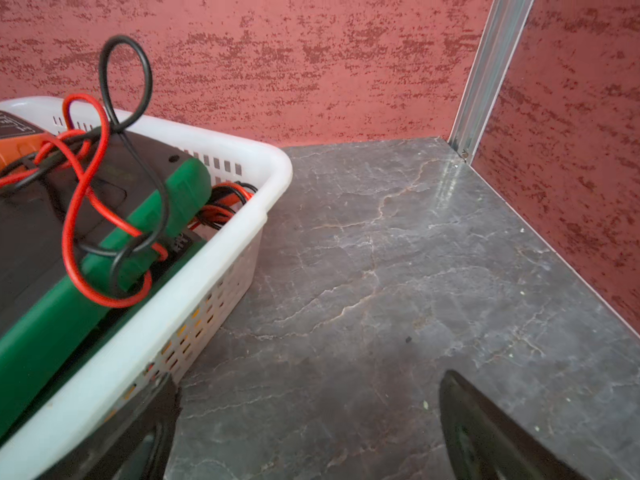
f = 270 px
> find the forward offset of the basket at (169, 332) from the fingertips along the approach axis
0.4 inches.
> What left-right shift would put the TCP in line with the basket?
2.0 inches to the left.
> Work out whether, in its camera frame, the gripper shifts up or down to point straight at the basket.
Up.
